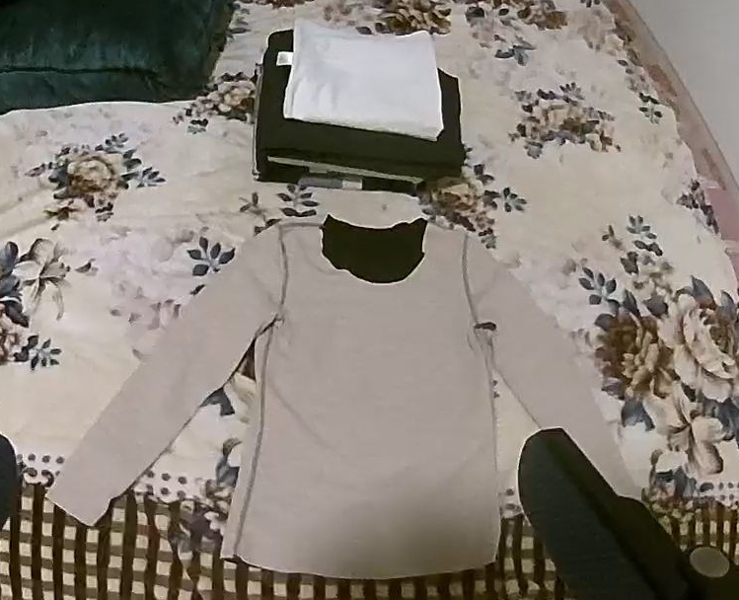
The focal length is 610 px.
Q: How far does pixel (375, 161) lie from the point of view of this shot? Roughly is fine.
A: 35 in
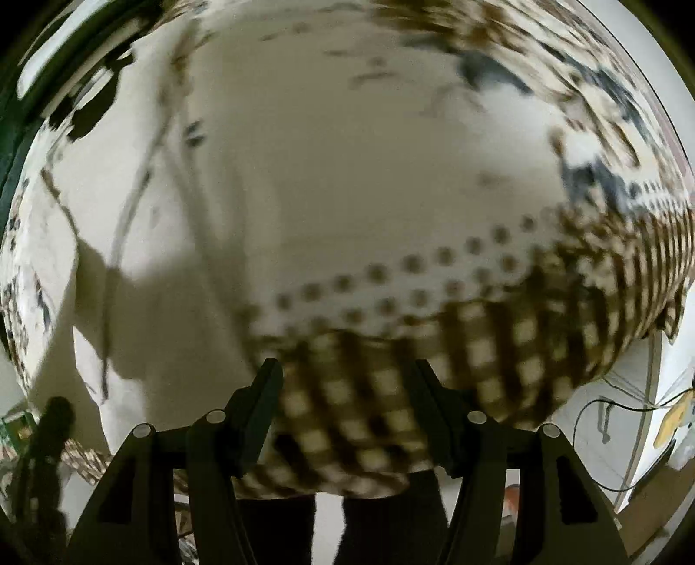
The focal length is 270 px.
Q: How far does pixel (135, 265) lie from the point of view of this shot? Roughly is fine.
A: 5 in
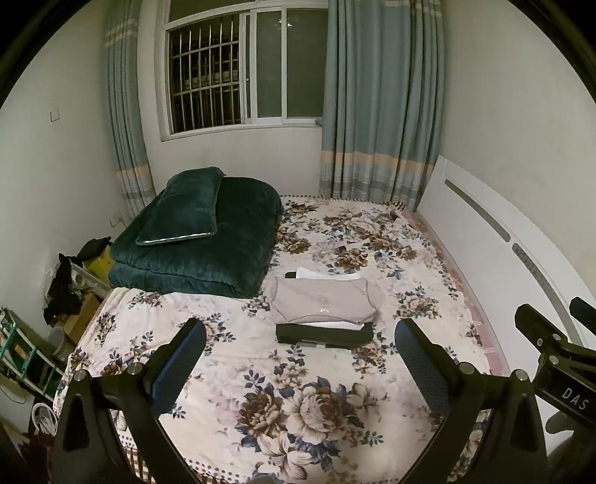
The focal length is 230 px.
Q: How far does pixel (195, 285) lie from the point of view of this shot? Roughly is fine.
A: 35 in
